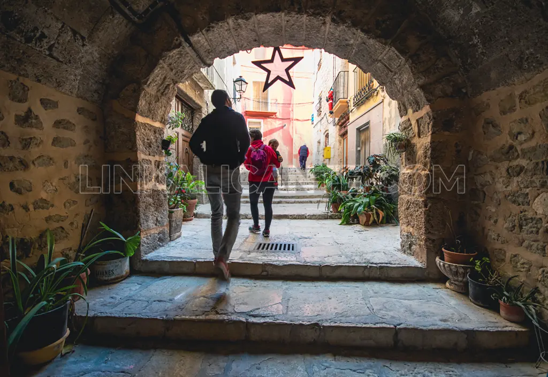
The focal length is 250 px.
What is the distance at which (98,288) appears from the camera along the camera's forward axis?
2.11 m

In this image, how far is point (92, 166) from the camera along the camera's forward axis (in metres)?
2.33

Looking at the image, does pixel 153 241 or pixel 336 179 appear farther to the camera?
pixel 336 179

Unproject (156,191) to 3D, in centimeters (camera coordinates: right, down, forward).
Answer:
(-127, 3, 270)

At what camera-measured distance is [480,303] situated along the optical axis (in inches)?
71.4

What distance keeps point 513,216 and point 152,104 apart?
322 cm

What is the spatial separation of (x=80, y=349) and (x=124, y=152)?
162cm

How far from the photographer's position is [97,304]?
1.85 metres

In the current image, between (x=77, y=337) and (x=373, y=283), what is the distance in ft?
7.31

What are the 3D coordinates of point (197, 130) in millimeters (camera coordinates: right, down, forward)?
(-648, -489, 2125)

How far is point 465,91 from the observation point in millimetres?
2156

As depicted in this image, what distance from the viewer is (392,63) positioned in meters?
2.31

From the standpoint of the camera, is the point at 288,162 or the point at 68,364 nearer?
the point at 68,364

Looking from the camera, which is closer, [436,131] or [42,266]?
[42,266]

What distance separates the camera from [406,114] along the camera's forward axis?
8.48 ft

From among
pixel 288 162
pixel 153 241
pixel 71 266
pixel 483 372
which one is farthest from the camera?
pixel 288 162

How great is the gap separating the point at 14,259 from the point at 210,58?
7.54 ft

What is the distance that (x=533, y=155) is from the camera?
1.64m

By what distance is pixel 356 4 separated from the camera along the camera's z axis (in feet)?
6.97

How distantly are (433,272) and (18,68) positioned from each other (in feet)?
11.6

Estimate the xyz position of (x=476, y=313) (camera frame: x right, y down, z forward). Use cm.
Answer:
(140, 86, 174)

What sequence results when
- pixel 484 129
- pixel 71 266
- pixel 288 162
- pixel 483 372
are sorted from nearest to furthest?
1. pixel 483 372
2. pixel 71 266
3. pixel 484 129
4. pixel 288 162

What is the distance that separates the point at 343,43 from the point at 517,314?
8.30 feet
